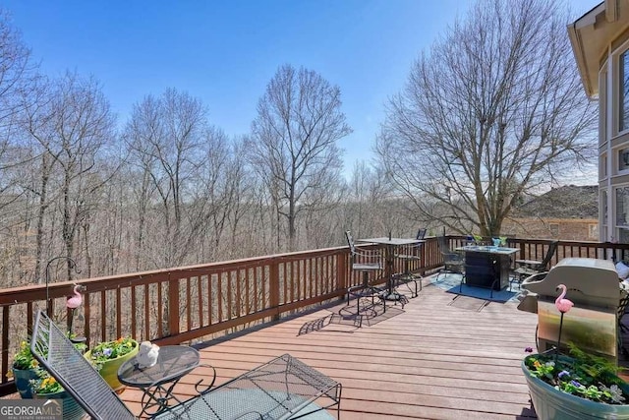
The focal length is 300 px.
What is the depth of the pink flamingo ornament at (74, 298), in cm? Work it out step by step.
Opposite edges: (79, 284), (68, 308)
Actual size ≈ 18.7 cm
Apparent size = √((79 - 68)² + (308 - 284)²) = 26 px
Depth = focal length · actual size / apparent size = 300 · 18.7 / 26 = 215.8 cm
